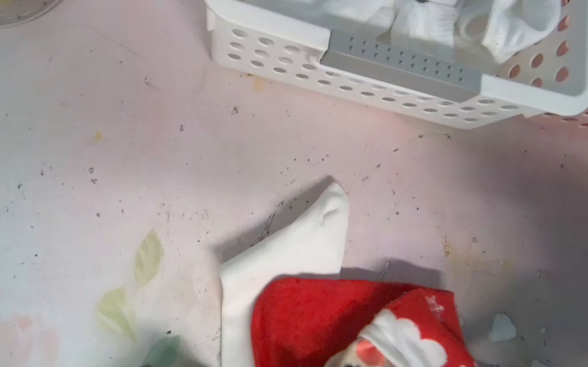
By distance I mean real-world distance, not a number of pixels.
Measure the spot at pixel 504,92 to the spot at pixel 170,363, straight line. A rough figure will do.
It comes to 23 cm.
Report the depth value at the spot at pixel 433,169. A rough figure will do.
That's 28 cm.
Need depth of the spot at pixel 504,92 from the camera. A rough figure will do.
Somewhere near 20 cm.
